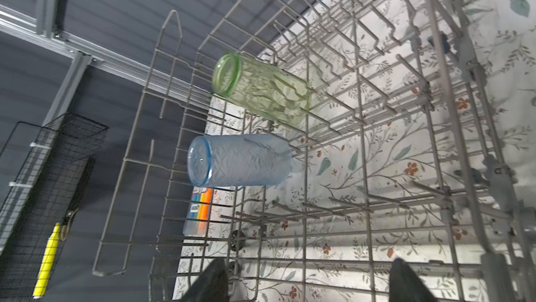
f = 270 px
Where is the green tumbler at x=272, y=94 left-right relative to the gripper fingers, and how far? Tell me briefly.
Answer:
It comes to 1.9 inches to the left.
Does the blue tumbler at x=229, y=161 lie closer than 5.4 inches to the tips of the claw? Return a boolean.
Answer:
false
How far is it, along the gripper's heading, from the fingertips to the green tumbler at x=272, y=94? Tell me briefly.
Answer:
Approximately 12.1 inches.
